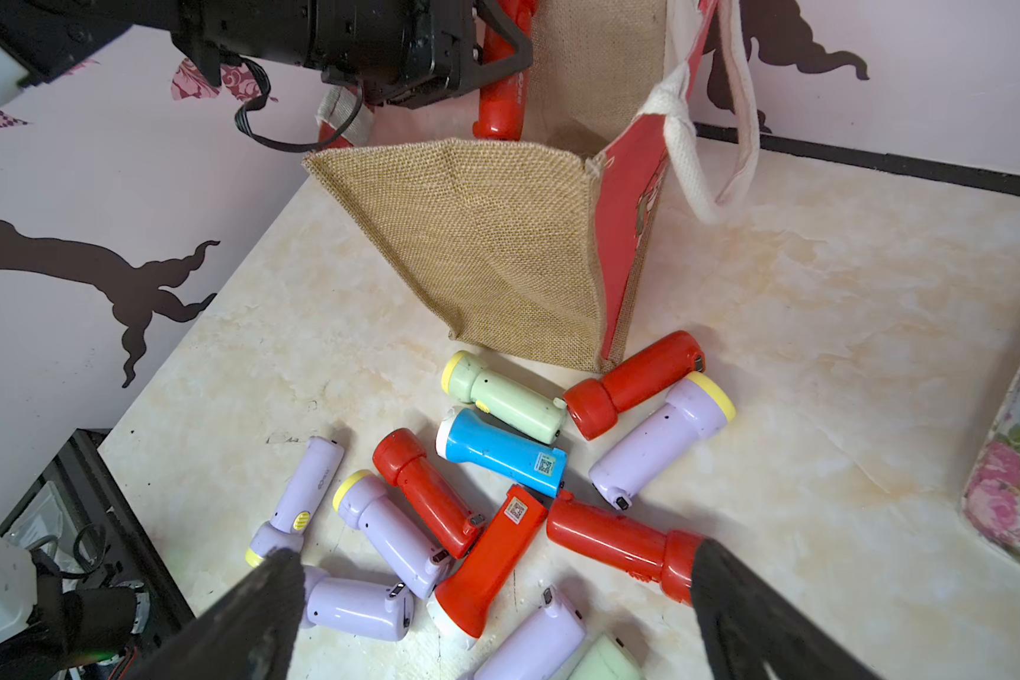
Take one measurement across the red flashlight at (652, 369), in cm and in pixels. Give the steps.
Actual size ≈ 12.1 cm
Edges: (573, 419), (697, 342)
Apparent size = √((697 - 573)² + (419 - 342)²) = 146 px
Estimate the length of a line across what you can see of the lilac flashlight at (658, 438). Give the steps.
Actual size ≈ 12.0 cm
Edges: (598, 490), (719, 388)
Apparent size = √((719 - 598)² + (490 - 388)²) = 158 px
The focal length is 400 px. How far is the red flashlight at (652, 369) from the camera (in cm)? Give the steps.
Depth = focal length · actual size / apparent size = 400 · 12.1 / 146 = 33.2 cm
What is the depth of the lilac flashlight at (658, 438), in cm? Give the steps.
Depth = focal length · actual size / apparent size = 400 · 12.0 / 158 = 30.4 cm
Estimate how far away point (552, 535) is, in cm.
32.1
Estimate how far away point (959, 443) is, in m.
0.286
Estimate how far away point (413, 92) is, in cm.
26.2
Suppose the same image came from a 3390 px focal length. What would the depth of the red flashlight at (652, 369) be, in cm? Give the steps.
Depth = focal length · actual size / apparent size = 3390 · 12.1 / 146 = 281.0 cm
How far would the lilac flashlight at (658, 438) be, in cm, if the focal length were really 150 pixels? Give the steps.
Depth = focal length · actual size / apparent size = 150 · 12.0 / 158 = 11.4 cm
